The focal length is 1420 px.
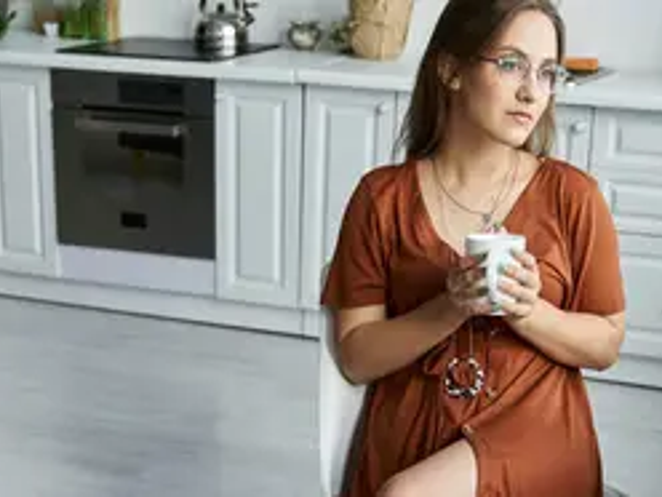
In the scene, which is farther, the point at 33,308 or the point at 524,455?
the point at 33,308

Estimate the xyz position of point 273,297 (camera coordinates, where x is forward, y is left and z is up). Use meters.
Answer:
(3.94, 0.16, -0.14)

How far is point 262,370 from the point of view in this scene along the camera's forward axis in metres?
3.73

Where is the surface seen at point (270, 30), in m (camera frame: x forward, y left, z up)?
(4.26, 0.18, 0.65)

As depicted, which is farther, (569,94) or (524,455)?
(569,94)

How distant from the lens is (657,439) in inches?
131

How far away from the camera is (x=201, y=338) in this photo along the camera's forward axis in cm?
399

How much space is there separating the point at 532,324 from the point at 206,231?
2398 millimetres

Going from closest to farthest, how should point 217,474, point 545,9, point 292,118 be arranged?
1. point 545,9
2. point 217,474
3. point 292,118

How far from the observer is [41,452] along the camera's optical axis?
318 cm

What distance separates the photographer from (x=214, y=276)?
400cm

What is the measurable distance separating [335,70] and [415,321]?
82.5 inches

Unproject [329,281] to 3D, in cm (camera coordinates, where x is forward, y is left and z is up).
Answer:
(178, 0, -4)

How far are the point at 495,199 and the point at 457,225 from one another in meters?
0.06

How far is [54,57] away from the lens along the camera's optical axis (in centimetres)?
392

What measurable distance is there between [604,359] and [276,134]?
216cm

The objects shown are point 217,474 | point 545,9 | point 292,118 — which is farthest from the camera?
point 292,118

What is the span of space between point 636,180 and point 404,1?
85cm

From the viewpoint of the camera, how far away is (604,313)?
175 centimetres

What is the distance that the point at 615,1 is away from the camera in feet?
12.7

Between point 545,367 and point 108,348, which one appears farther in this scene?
point 108,348

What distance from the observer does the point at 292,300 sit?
12.9 ft

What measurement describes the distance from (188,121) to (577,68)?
105 centimetres
